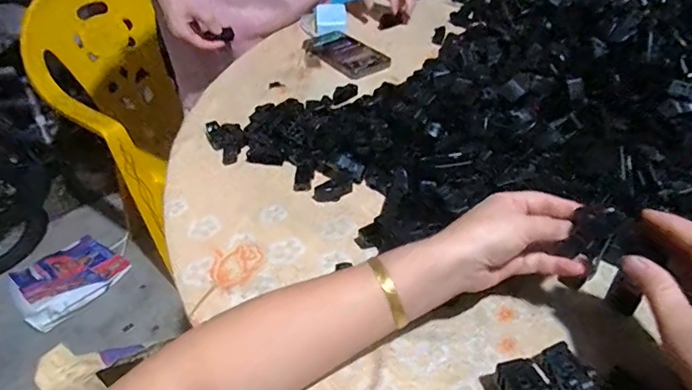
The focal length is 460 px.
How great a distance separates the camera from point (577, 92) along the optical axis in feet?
1.598

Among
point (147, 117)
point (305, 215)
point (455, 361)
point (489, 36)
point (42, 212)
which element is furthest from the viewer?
point (42, 212)

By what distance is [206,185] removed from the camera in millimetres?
538

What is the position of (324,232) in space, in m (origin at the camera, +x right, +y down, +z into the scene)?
(-0.022, 0.038, 0.470)

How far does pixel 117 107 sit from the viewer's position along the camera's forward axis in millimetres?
1388

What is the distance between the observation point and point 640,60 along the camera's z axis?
0.498m

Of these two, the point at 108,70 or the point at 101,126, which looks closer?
the point at 101,126

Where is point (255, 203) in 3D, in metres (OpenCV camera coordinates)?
(-0.099, 0.010, 0.509)

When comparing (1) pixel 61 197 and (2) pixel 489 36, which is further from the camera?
(1) pixel 61 197

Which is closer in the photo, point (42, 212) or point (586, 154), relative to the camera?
point (586, 154)

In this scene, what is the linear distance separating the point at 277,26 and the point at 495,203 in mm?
640

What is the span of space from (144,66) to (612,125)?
1275mm

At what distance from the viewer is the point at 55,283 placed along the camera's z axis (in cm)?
132.9

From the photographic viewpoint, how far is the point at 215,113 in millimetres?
650

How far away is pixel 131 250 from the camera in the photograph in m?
1.467

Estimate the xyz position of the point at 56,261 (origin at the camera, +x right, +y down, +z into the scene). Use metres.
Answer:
(-0.877, 0.201, 1.405)

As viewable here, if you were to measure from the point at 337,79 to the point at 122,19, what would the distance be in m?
0.924

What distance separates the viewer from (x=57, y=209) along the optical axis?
1.607m

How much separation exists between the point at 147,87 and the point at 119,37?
15.2 cm

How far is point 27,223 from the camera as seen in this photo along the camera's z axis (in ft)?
5.060

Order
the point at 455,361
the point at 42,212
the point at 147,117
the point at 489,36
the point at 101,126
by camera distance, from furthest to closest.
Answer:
the point at 42,212, the point at 147,117, the point at 101,126, the point at 489,36, the point at 455,361

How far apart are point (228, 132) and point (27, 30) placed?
3.064ft

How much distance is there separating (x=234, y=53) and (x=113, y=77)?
0.683 meters
